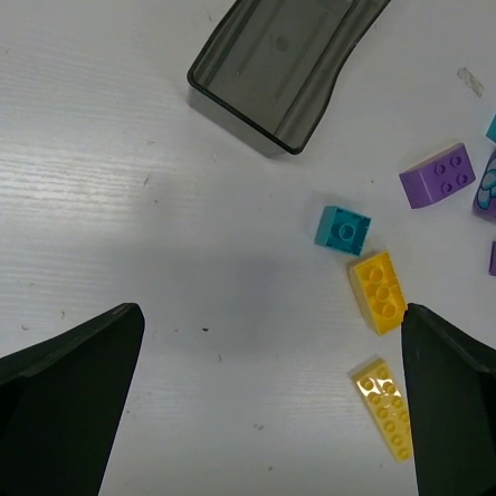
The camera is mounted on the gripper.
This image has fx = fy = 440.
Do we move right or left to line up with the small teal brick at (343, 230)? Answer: Right
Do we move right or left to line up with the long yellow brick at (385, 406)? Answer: Right
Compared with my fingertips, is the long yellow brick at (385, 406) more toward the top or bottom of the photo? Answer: Bottom
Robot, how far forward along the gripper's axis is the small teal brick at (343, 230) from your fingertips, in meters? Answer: About 0.156 m
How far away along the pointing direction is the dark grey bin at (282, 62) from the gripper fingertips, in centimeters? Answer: About 23.7 cm
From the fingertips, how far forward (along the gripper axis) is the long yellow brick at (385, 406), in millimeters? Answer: About 66 mm
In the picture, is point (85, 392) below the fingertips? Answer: Yes
